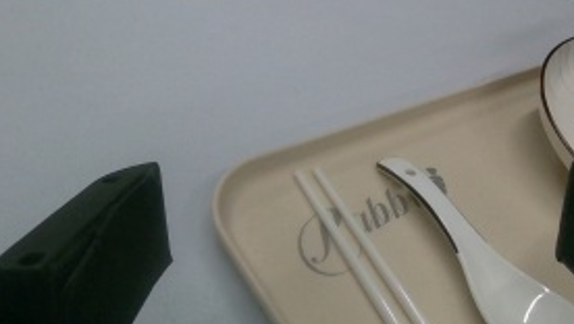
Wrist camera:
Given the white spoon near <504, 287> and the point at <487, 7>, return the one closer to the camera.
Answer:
The white spoon near <504, 287>.
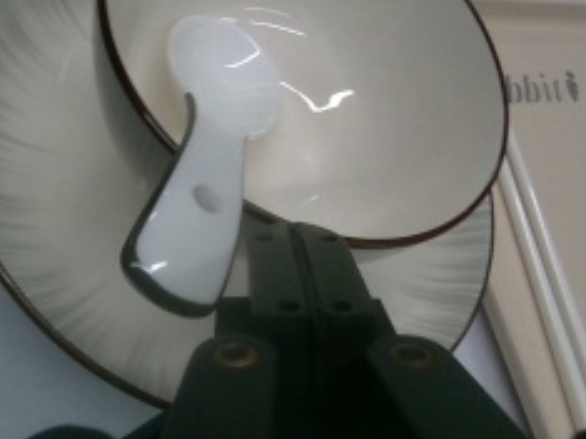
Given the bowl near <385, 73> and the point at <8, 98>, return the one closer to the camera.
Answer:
The point at <8, 98>.
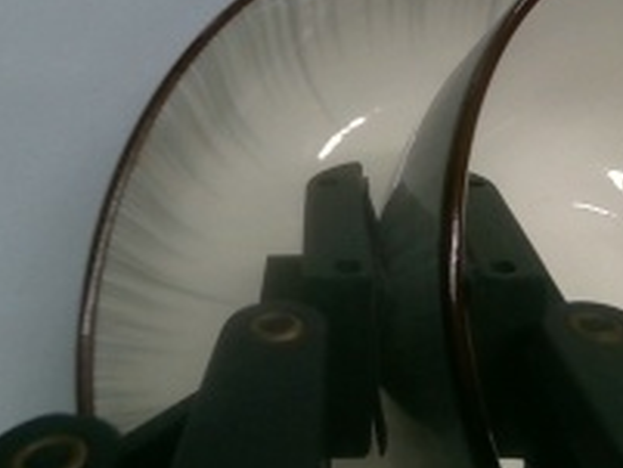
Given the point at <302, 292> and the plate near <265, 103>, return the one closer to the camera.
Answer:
The point at <302, 292>.
